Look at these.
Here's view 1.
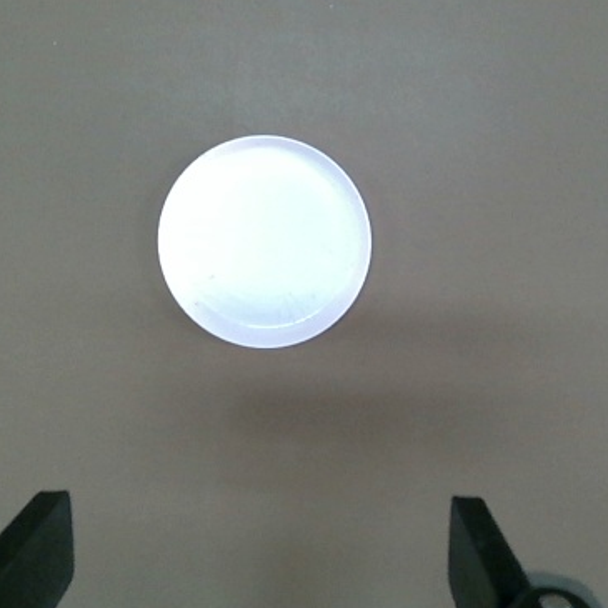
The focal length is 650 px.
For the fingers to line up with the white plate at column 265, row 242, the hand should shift 2 cm to the left.
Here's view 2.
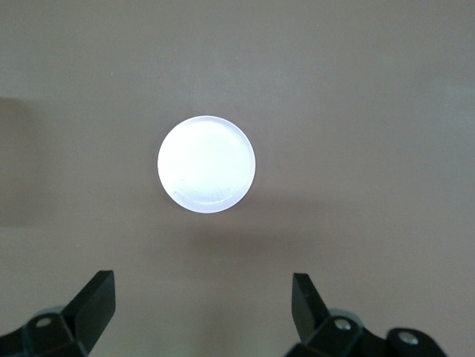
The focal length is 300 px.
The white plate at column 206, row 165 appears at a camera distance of 59 cm.
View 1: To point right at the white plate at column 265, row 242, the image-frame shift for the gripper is up.
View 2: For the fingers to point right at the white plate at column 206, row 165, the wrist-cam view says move up.
